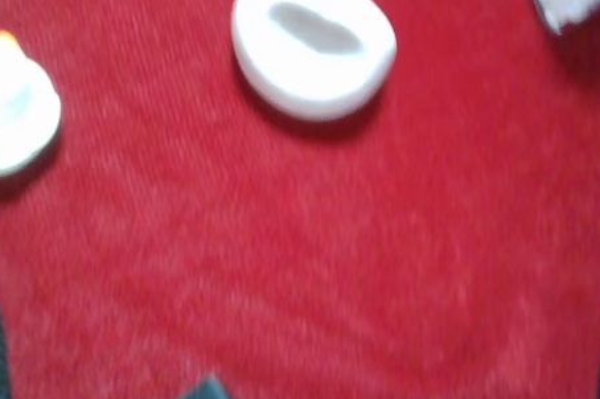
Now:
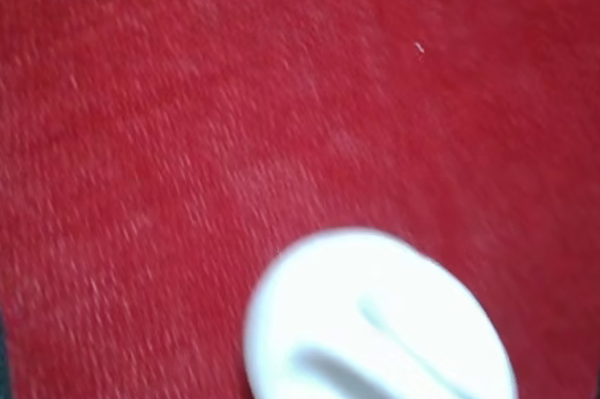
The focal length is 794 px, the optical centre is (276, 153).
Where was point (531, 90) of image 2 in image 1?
out of view
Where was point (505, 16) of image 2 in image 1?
out of view
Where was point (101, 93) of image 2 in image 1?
out of view
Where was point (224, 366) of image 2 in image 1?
[219, 62]
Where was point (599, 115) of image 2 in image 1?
out of view
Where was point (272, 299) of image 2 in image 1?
out of view
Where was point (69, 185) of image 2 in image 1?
out of view
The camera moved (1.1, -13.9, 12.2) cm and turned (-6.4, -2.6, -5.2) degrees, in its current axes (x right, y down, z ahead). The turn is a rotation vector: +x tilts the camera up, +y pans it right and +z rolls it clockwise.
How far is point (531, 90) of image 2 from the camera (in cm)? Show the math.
In image 1: out of view, so can't triangulate
Depth ≈ 24.2 cm
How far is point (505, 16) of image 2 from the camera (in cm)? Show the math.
In image 1: out of view, so can't triangulate
Depth ≈ 24.5 cm
